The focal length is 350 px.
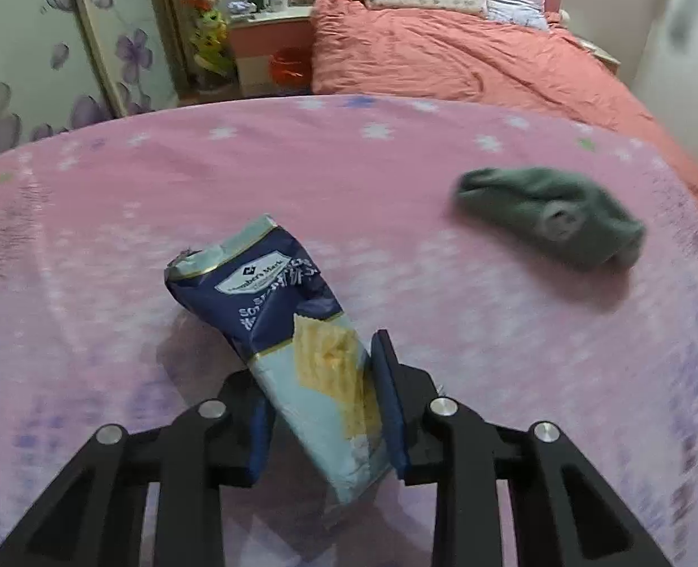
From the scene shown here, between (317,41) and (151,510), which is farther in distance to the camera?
(317,41)

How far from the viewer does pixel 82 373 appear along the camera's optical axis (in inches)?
4.94

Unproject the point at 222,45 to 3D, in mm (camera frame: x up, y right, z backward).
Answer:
(1313, -687, -1502)

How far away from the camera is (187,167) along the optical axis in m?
0.204

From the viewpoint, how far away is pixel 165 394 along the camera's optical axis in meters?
0.125

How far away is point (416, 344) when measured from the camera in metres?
0.142

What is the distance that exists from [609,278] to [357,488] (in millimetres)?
177

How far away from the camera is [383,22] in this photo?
1136 mm

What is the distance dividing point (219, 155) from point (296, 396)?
0.184m

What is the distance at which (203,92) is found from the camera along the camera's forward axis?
1.730 m

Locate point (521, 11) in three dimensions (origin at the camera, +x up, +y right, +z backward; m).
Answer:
(1.464, 0.987, -1.290)

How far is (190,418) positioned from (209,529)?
0.098ft

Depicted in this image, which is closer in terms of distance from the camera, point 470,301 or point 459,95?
point 470,301

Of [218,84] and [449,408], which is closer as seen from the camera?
[449,408]

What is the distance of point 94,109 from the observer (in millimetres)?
981

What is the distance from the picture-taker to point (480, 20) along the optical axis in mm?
1278

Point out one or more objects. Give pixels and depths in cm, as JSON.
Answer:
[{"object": "pink flowered tablecloth", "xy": [105, 231], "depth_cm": 17.4}, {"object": "nightstand", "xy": [269, 22], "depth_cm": 131.0}, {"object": "grey-green bundled cloth", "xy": [552, 220], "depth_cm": 15.2}, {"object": "coral duvet", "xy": [472, 56], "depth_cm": 99.9}]

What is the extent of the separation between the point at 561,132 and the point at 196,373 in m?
0.325
